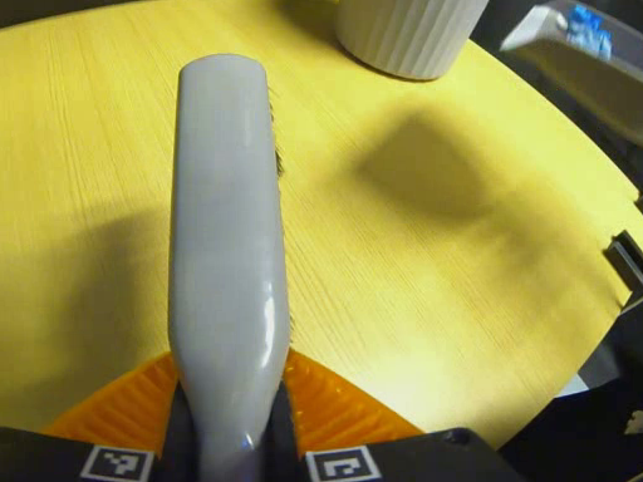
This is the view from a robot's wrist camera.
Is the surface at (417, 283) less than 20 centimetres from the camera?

no

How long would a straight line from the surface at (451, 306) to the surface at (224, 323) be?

26.2 centimetres

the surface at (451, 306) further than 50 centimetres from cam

no

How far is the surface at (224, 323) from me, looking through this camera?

10.8 centimetres

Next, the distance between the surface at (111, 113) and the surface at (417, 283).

34.0 centimetres

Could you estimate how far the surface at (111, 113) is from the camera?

33.8 centimetres

